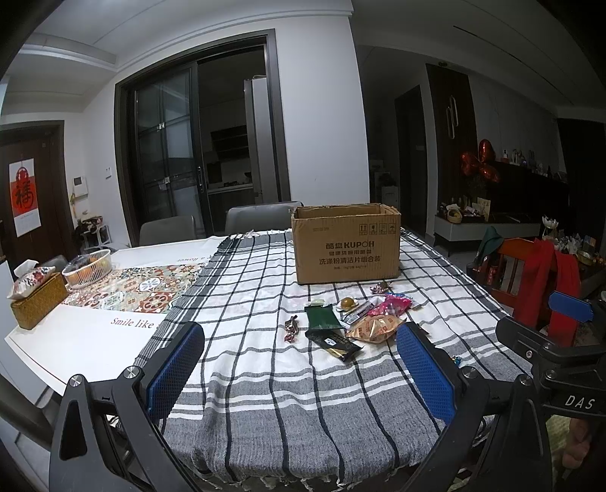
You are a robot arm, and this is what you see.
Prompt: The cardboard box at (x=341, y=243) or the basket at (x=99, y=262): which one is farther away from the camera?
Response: It's the basket.

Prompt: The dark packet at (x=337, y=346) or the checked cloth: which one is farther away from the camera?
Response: It's the dark packet.

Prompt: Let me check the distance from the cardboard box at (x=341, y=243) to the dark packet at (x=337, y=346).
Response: Best guess: 22.6 centimetres.

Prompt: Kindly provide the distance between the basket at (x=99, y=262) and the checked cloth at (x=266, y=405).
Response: Somewhere around 89.4 centimetres.

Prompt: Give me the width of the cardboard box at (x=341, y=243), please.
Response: It's about 22.7 centimetres across.

